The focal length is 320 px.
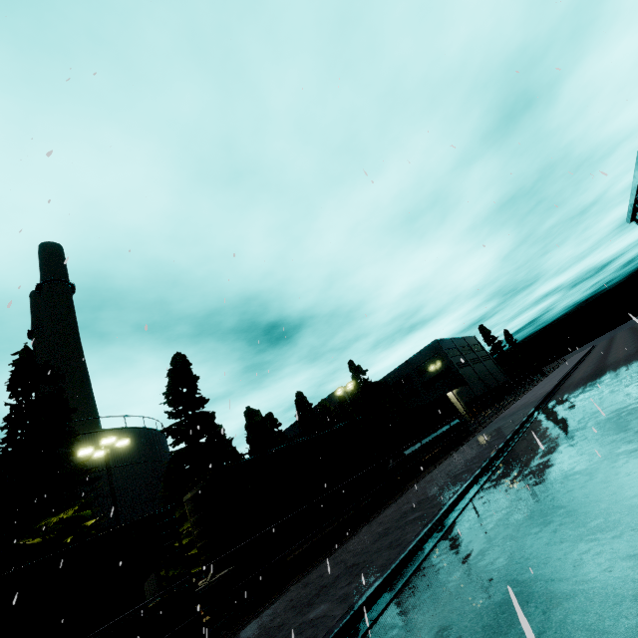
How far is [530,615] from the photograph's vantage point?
4406 mm

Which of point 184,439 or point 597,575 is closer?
point 597,575

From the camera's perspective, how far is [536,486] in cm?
893

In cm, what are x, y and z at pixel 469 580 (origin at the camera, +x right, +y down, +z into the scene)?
(288, 502, 612)

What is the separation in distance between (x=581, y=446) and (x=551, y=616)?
8116 mm

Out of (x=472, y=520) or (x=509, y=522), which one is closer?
(x=509, y=522)

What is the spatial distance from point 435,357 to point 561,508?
58.9 meters

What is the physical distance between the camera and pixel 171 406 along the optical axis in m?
26.3

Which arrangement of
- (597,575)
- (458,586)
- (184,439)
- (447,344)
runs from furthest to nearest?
1. (447,344)
2. (184,439)
3. (458,586)
4. (597,575)

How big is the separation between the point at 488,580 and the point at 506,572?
35cm

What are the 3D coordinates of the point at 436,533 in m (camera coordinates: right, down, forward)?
(3.45, 6.33, 9.41)

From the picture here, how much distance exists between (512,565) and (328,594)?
526 centimetres

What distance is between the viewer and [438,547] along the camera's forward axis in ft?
28.0

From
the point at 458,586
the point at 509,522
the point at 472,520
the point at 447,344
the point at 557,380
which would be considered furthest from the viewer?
the point at 447,344

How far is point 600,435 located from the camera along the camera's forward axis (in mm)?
10297

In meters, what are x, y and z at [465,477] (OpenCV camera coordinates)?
(6.24, 6.75, 13.63)

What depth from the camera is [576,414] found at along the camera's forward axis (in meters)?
15.2

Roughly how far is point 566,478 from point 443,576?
14.4 ft

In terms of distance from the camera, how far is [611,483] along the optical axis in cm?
678

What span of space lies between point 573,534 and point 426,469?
61.3ft

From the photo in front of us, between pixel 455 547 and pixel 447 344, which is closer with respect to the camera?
pixel 455 547

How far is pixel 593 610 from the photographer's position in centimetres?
393

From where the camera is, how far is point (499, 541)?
697 cm
